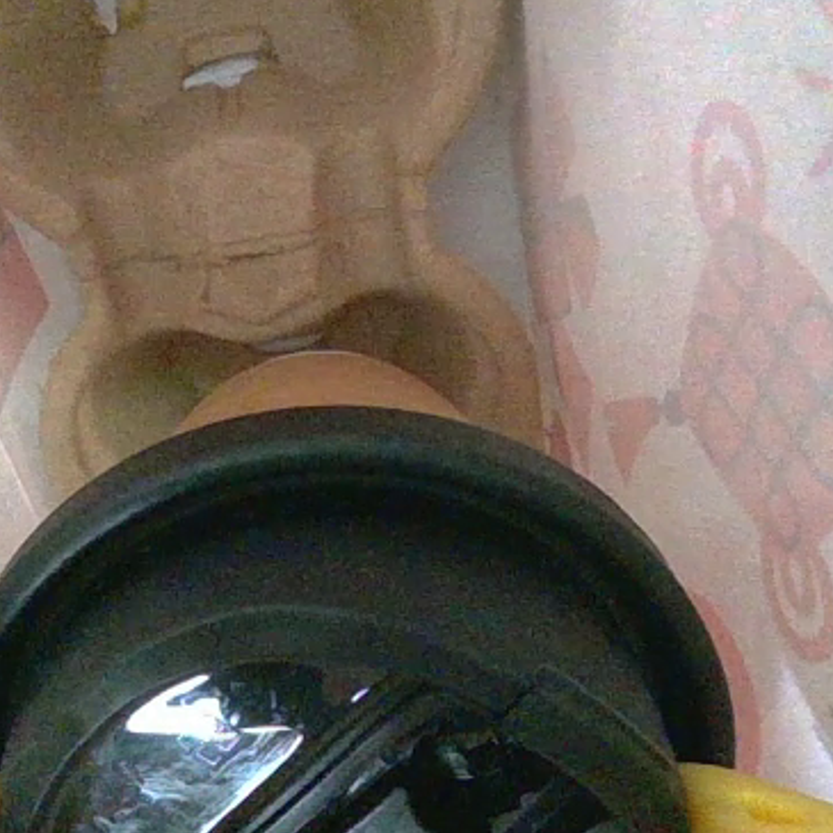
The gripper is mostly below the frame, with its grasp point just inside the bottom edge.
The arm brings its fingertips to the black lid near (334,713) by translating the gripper 0cm left, 2cm up and 1cm back.
